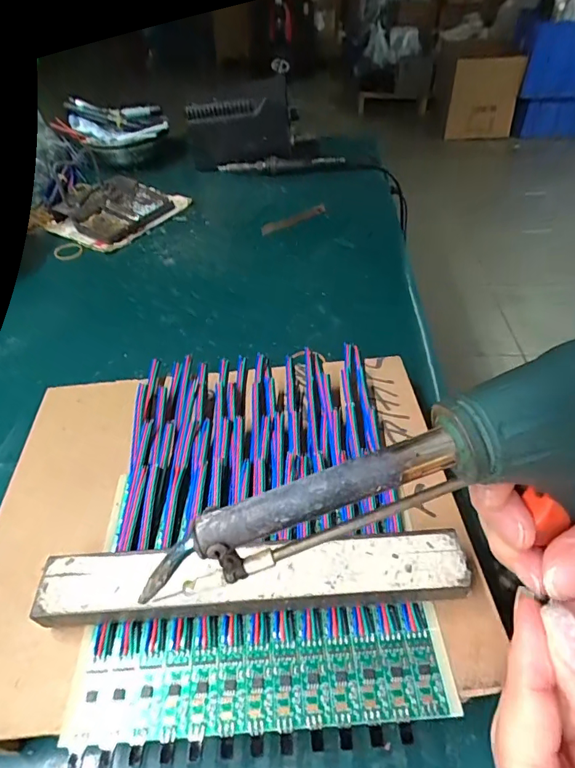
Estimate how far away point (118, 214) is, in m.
0.559
